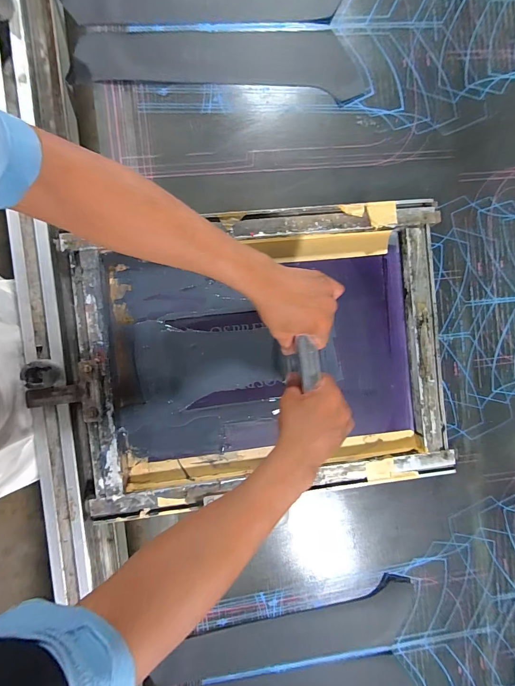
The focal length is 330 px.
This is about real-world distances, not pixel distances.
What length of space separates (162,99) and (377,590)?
838 millimetres

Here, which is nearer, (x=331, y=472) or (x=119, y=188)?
(x=119, y=188)

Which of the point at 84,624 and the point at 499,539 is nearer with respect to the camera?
the point at 84,624

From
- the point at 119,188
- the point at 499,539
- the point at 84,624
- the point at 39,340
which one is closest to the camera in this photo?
the point at 84,624

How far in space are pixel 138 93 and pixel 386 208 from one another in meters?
0.410

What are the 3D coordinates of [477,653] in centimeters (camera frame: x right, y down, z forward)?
(36.5, 51.4, 53.1)

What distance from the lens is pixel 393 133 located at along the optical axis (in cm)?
53.5

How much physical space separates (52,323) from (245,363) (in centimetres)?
27.6

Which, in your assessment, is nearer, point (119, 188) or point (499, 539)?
point (119, 188)

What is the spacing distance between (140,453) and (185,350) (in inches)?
6.66

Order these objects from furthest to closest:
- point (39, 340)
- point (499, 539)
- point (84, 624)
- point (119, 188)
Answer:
point (499, 539) > point (39, 340) > point (119, 188) > point (84, 624)

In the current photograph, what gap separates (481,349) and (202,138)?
1.821 feet

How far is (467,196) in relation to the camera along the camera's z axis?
0.541 metres

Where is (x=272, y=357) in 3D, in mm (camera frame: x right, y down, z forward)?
(23, 24, 511)

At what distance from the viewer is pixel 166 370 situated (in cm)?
49.8

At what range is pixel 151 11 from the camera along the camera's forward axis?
512 millimetres

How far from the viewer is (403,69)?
540 millimetres

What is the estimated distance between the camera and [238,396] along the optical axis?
0.509m

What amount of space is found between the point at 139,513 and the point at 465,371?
55.4cm

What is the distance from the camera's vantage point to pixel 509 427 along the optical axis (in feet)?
1.805

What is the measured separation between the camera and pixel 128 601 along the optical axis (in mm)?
252

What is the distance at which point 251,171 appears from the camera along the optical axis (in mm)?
519

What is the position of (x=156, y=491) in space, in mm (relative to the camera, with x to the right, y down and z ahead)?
(-147, 216, 474)
